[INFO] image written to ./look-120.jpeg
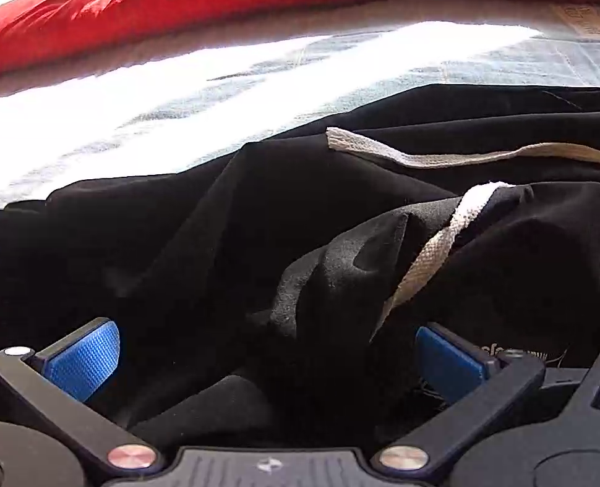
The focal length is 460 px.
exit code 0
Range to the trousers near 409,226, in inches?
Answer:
6.9
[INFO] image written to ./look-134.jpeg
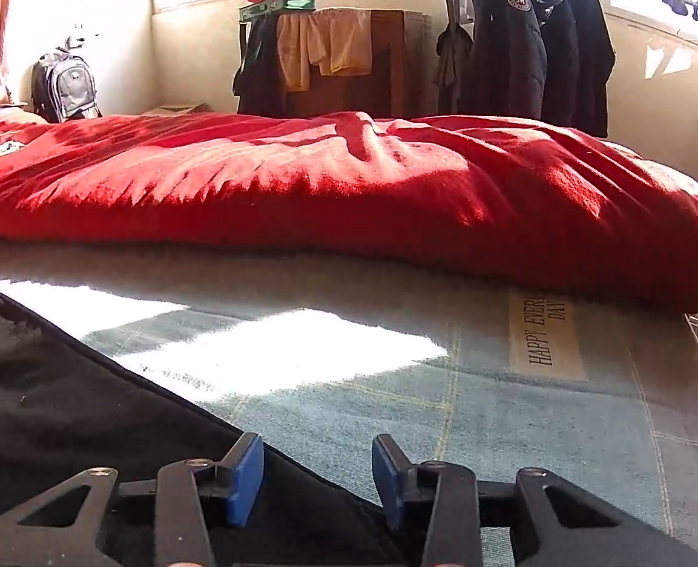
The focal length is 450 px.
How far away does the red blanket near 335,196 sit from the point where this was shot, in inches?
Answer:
19.7
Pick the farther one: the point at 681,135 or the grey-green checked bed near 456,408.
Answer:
point at 681,135
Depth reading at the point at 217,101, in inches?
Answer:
89.7
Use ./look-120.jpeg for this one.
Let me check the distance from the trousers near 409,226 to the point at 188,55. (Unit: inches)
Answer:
20.2
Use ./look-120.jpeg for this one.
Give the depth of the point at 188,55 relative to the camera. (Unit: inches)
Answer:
22.8
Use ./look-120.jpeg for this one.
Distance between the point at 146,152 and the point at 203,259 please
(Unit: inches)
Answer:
9.5
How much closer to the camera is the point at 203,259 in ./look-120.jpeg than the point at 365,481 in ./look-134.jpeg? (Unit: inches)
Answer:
3.1
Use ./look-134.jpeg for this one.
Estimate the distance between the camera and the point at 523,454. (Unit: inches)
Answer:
12.0
